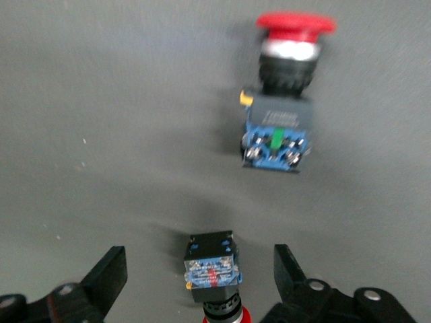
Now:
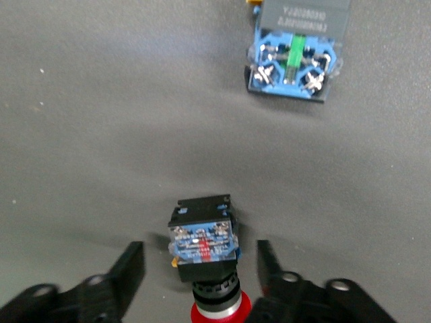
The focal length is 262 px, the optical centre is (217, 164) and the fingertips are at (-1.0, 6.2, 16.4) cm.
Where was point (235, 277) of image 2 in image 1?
[237, 297]
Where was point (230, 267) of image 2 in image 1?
[233, 290]
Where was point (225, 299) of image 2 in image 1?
[229, 315]
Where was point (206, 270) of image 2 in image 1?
[214, 293]
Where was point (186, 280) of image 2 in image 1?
[198, 301]
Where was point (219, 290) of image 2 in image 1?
[225, 308]
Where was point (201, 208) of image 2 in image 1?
[208, 244]
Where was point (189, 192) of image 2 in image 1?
[199, 229]
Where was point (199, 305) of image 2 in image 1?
[209, 319]
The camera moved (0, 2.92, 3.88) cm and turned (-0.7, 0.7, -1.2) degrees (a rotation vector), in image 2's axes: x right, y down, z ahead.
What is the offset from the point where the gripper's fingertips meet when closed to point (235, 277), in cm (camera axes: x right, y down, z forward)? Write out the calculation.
In image 1: (237, 297)
Lens distortion: small
With the camera's turn undone = (237, 297) rotated by (0.7, -0.7, 1.2) degrees = (231, 293)
Shift in y = 293 - 277 = 16 px
Pixels from centre = 293 - 164 = 129 px
Depth = (focal length × move down - pixels from centre × move ahead) / shift = (262 × 2.92 - 129 × 3.88) / 16 = (765.04 - 500.52) / 16 = 264.52 / 16 = 16.5 cm
Right of the camera = (x - centre x) × depth / focal length = (235 - 217) × 16.5 / 262 = 1.1 cm
Down from the camera = (y - centre y) × depth / focal length = (277 - 164) × 16.5 / 262 = 7.1 cm
From the fingertips = (right, down, depth) - fingertips = (1.1, 7.1, 16.5) - (-1.0, 6.2, 16.4) = (2.1, 0.9, 0.1) cm
Would closing now pinch that exact spot? maybe
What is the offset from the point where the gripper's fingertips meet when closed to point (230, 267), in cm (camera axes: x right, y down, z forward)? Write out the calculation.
In image 1: (233, 290)
Lens distortion: small
With the camera's turn undone = (233, 290) rotated by (0.7, -0.7, 1.2) degrees = (227, 286)
Shift in y = 286 - 267 = 19 px
Pixels from centre = 286 - 164 = 122 px
Depth = (focal length × move down - pixels from centre × move ahead) / shift = (262 × 2.92 - 122 × 3.88) / 19 = (765.04 - 473.36) / 19 = 291.68 / 19 = 15.4 cm
Right of the camera = (x - centre x) × depth / focal length = (230 - 217) × 15.4 / 262 = 0.8 cm
Down from the camera = (y - centre y) × depth / focal length = (267 - 164) × 15.4 / 262 = 6.1 cm
From the fingertips = (right, down, depth) - fingertips = (0.8, 6.1, 15.4) - (-1.0, 6.2, 16.4) = (1.8, -0.1, -1.0) cm
Would closing now pinch that exact spot? yes
